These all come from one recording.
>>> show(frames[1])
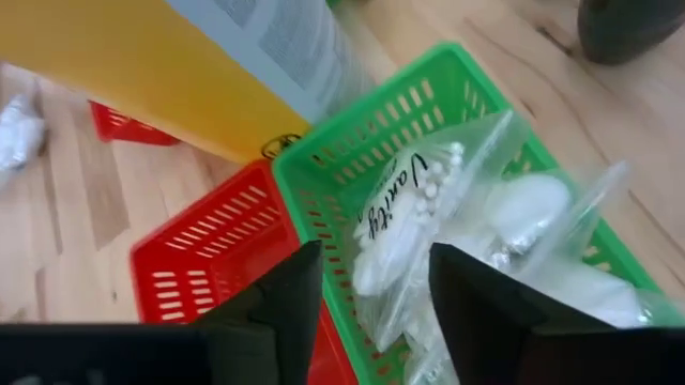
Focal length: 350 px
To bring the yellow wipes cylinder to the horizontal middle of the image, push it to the right.
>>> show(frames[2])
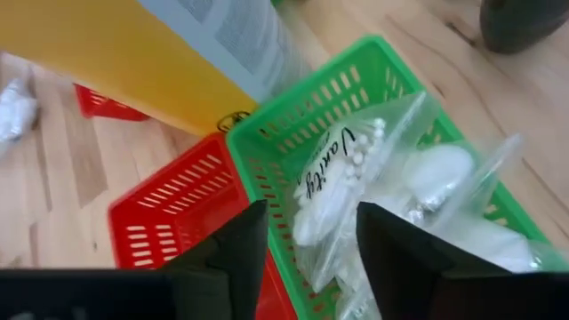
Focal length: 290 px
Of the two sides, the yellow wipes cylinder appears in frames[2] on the left.
